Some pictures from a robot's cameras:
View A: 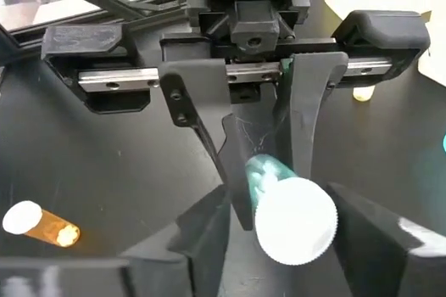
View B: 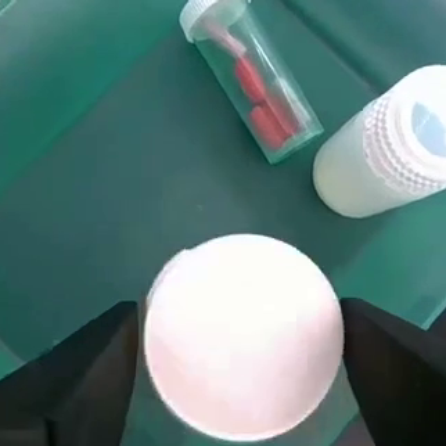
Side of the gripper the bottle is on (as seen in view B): right
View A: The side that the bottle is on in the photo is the right.
